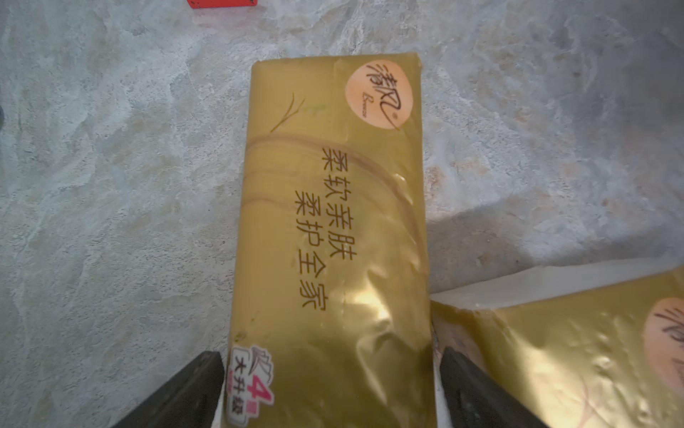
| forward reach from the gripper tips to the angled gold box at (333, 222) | 1.9 cm. |
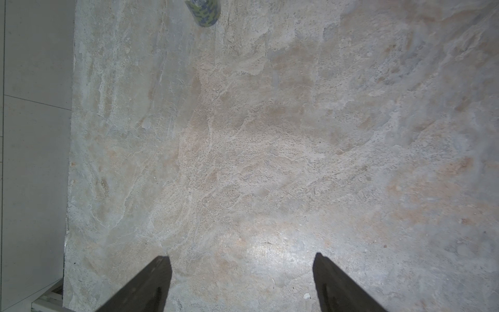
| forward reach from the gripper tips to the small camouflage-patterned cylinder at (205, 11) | 20.9 cm. |
